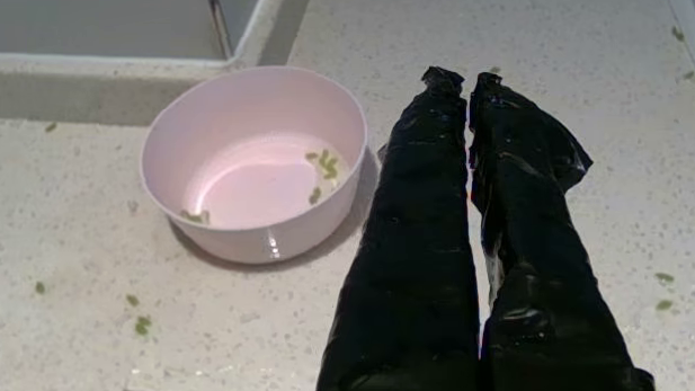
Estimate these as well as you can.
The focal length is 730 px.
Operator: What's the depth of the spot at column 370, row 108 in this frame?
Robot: 45.8cm
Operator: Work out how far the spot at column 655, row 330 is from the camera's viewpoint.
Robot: 34.2cm
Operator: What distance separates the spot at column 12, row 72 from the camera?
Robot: 44.5cm
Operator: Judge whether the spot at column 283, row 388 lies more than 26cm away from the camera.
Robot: yes
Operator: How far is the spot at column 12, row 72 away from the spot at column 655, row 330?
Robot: 38.5cm
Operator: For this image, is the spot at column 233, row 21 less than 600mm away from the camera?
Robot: yes
